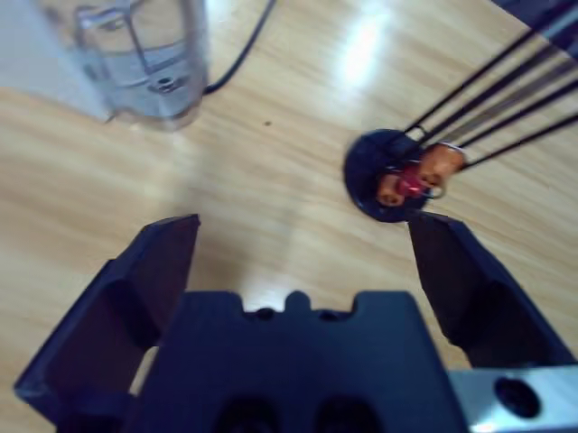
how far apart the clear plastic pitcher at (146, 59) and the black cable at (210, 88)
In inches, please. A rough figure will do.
Around 4 inches.
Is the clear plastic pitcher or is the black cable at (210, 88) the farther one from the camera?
The black cable.
